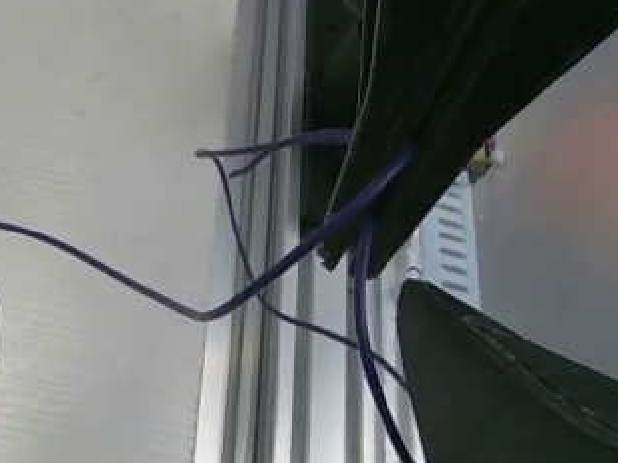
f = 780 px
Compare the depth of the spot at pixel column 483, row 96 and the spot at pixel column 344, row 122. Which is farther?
spot at pixel column 344, row 122
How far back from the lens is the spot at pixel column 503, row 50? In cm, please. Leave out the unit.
11.8
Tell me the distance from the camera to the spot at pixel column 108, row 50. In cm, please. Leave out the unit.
46.1
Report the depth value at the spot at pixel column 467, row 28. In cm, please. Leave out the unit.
11.9
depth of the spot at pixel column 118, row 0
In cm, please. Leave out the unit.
48.1
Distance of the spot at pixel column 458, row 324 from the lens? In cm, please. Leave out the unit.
12.6
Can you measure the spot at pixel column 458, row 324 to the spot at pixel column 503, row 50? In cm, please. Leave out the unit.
4.2
